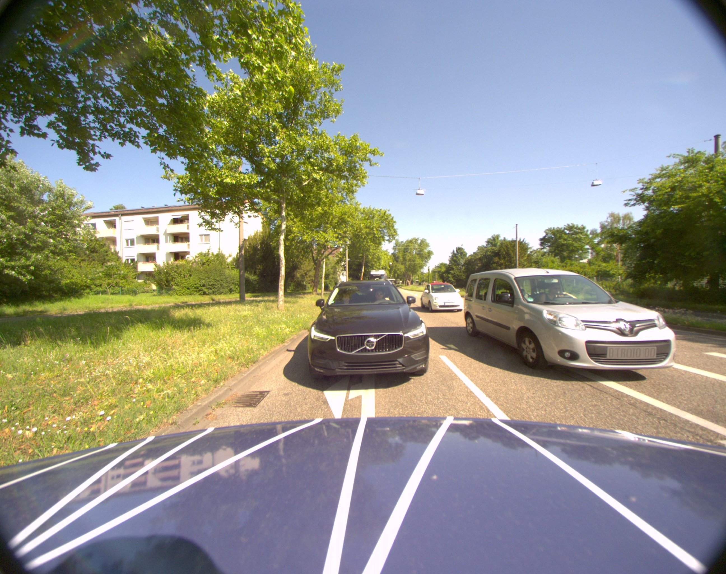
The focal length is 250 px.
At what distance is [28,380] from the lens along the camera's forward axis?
4.02m

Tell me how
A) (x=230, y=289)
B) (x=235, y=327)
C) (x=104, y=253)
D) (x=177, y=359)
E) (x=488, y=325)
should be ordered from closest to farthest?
1. (x=177, y=359)
2. (x=488, y=325)
3. (x=235, y=327)
4. (x=230, y=289)
5. (x=104, y=253)

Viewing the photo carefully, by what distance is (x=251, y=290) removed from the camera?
33575 millimetres

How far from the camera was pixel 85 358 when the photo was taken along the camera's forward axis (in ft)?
15.0

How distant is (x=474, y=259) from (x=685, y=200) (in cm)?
4144

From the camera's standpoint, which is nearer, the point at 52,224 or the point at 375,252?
the point at 52,224

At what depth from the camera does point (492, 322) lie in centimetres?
552

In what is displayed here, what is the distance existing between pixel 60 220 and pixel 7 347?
14343 mm

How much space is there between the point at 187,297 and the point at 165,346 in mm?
22033

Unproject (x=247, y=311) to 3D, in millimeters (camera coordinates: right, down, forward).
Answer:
(-5832, 1096, 12681)

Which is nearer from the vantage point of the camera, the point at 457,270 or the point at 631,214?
the point at 631,214

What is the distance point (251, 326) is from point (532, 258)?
161 ft

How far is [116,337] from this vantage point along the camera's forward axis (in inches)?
293

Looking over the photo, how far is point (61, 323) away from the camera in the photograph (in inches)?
380

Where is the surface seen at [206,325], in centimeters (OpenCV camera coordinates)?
(-577, 131, 929)

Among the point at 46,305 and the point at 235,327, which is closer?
the point at 235,327

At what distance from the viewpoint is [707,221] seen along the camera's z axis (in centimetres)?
1325

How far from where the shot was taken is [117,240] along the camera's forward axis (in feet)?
131

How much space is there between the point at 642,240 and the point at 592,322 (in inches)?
693

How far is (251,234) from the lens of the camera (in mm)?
39497

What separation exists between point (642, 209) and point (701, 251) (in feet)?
21.3

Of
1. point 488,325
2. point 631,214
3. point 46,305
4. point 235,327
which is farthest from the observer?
point 631,214

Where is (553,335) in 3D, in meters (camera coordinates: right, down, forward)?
(2.84, 0.69, 3.84)
